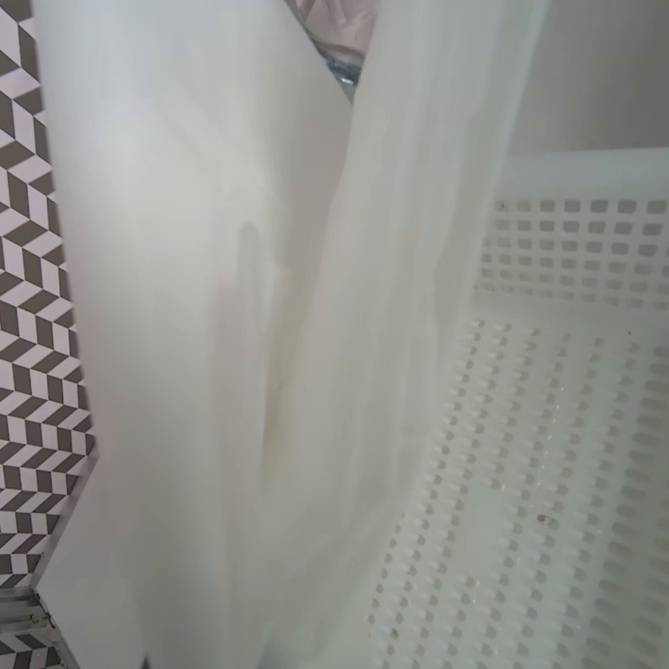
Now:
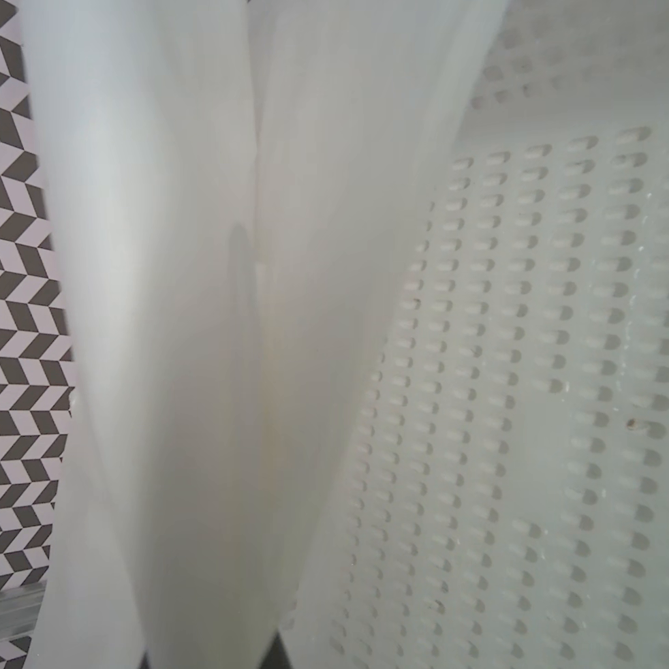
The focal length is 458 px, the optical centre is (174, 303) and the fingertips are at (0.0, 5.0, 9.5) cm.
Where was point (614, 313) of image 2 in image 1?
[537, 443]
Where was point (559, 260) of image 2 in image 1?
[507, 401]
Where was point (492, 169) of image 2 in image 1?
[470, 328]
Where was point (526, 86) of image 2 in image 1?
[496, 282]
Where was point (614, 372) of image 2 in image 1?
[533, 482]
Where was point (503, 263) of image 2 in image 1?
[470, 394]
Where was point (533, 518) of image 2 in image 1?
[470, 572]
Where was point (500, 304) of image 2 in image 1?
[465, 421]
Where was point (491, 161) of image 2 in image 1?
[471, 323]
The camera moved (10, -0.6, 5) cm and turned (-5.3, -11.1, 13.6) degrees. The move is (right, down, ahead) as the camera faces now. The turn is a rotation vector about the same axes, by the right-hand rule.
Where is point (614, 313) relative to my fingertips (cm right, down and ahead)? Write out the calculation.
Same point in image 1: (537, 443)
Lens distortion: small
Without the rotation = (537, 443) rotated by (5.3, 11.1, -13.6) degrees = (725, 305)
Parallax in x = 725 - 614 = 111 px
Pixels from centre = 725 - 174 = 551 px
Depth = (focal length * move right - pixels from centre * move ahead) / parallax = (458 * 10 - 551 * 5) / 111 = (4580 - 2755) / 111 = 1825 / 111 = 16.4 cm
Right of the camera = (x - centre x) * depth / focal length = (614 - 174) * 16.4 / 458 = 15.8 cm
Down from the camera = (y - centre y) * depth / focal length = (313 - 303) * 16.4 / 458 = 0.4 cm
Offset = (right, down, depth) - fingertips = (15.8, 0.4, 16.4) - (0.0, 5.0, 9.5) = (15.8, -4.6, 6.9) cm
Would the fingertips close on that exact spot? no
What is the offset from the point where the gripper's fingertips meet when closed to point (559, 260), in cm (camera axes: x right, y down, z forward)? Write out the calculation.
Same point in image 1: (507, 401)
Lens distortion: small
Without the rotation = (507, 401) rotated by (5.3, 11.1, -13.6) degrees = (675, 265)
Parallax in x = 675 - 559 = 116 px
Pixels from centre = 675 - 174 = 501 px
Depth = (focal length * move right - pixels from centre * move ahead) / parallax = (458 * 10 - 501 * 5) / 116 = (4580 - 2505) / 116 = 2075 / 116 = 17.9 cm
Right of the camera = (x - centre x) * depth / focal length = (559 - 174) * 17.9 / 458 = 15.0 cm
Down from the camera = (y - centre y) * depth / focal length = (260 - 303) * 17.9 / 458 = -1.7 cm
Offset = (right, down, depth) - fingertips = (15.0, -1.7, 17.9) - (0.0, 5.0, 9.5) = (15.0, -6.7, 8.4) cm
Would the fingertips close on that exact spot? no
